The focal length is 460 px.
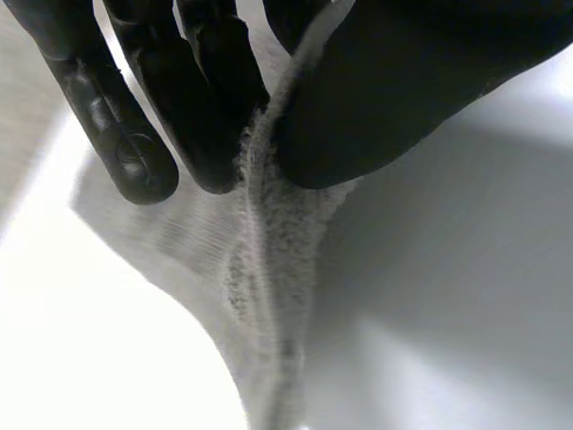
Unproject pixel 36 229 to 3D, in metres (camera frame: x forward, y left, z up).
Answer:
(0.505, 0.280, -0.016)

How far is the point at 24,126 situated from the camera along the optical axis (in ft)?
2.075

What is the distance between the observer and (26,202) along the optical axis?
599 mm

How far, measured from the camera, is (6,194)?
647mm

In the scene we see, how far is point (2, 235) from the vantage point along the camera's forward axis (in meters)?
0.627

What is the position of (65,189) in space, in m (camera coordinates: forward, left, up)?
(0.482, 0.236, 0.027)

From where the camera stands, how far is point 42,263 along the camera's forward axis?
0.444 metres

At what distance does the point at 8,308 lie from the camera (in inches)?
18.51

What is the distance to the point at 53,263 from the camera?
0.422 meters

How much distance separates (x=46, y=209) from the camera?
50.9 centimetres

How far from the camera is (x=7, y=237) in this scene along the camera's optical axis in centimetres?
59.9
